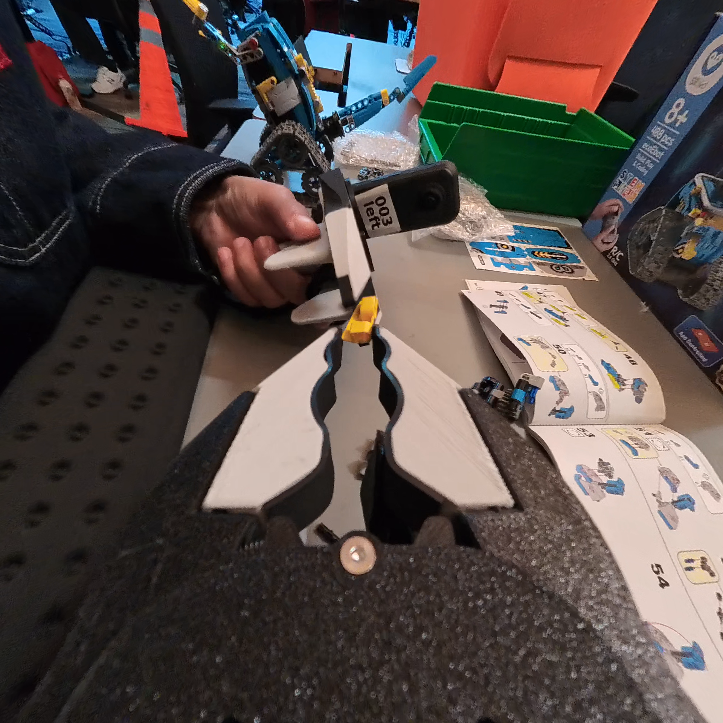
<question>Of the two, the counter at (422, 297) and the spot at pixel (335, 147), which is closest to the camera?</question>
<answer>The counter at (422, 297) is closer.</answer>
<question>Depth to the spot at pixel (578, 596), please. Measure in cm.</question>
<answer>Roughly 5.0 centimetres.</answer>
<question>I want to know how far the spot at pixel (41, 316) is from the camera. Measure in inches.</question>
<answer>7.9 inches.</answer>
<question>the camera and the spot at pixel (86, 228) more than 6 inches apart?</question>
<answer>yes</answer>
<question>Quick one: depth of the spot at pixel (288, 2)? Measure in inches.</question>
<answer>84.9 inches from the camera.</answer>
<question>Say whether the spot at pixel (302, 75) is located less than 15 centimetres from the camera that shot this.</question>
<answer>no</answer>
